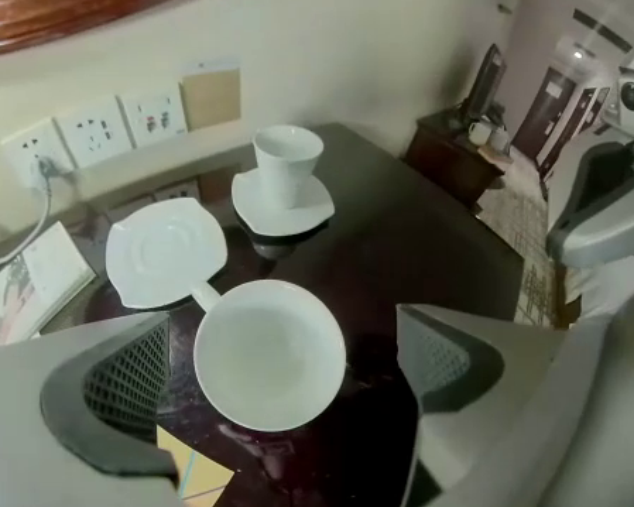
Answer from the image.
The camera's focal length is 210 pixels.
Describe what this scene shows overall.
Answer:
A gripper's jaws reach over a glossy dark table holding white cups and saucers, with power sockets on the wall behind. A plug is in one of the sockets, and a book or booklet lies at the left. The room stretches away at the right, with a screen standing on a dark wooden cabinet.
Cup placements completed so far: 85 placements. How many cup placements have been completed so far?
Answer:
85 placements
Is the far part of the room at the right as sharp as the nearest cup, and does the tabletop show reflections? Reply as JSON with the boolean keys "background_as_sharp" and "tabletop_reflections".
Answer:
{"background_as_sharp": false, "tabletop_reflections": true}
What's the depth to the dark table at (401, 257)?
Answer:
about 11.9 inches
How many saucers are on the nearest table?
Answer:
Two saucers
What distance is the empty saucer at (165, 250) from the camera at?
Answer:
about 8.4 inches
